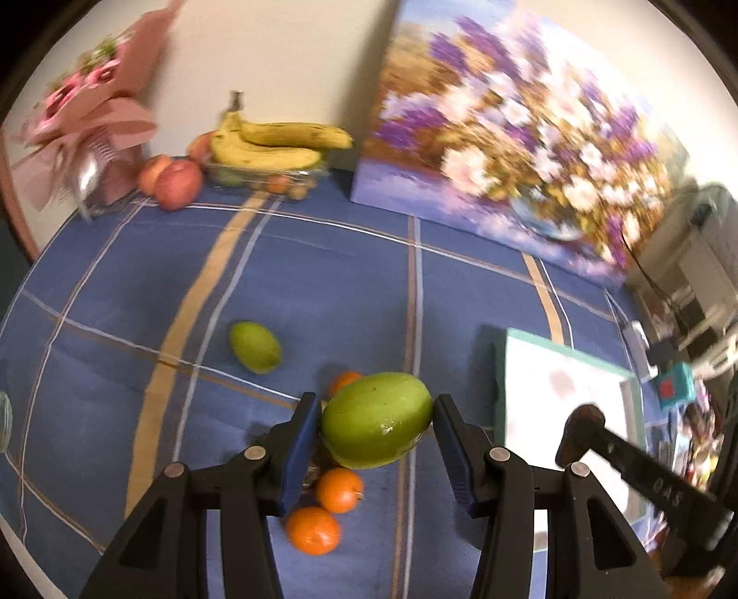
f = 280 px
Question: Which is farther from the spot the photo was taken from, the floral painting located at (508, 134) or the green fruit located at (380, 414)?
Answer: floral painting

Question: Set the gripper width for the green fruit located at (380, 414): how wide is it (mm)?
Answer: 46

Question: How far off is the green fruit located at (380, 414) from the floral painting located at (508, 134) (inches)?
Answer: 15.6

